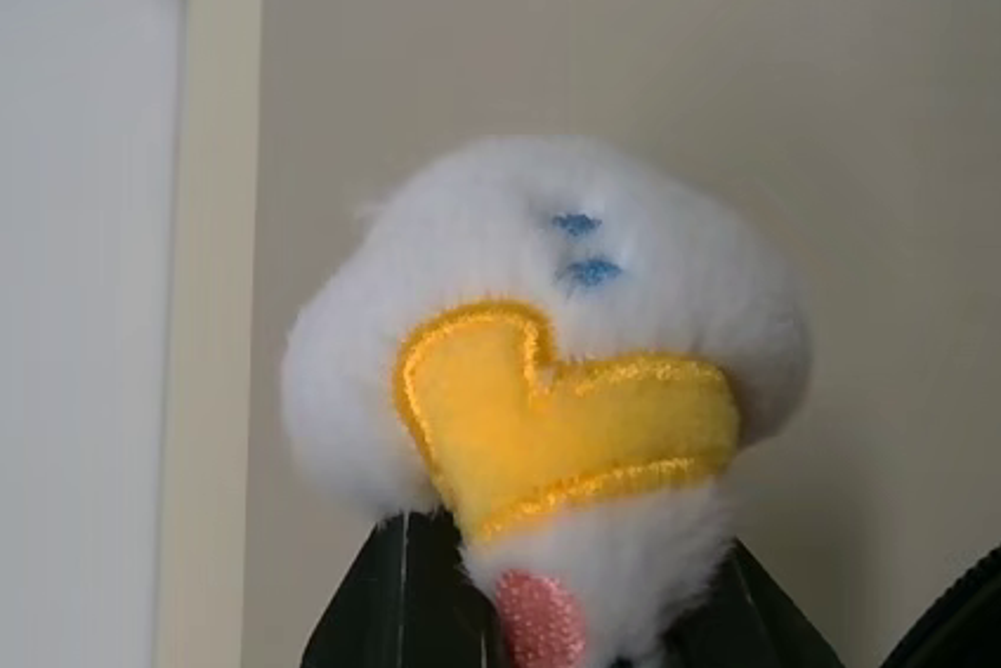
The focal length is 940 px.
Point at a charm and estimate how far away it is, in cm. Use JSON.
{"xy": [553, 364], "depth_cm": 6.7}
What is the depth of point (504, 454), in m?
0.07
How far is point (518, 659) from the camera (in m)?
0.06
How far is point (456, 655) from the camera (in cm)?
6.1
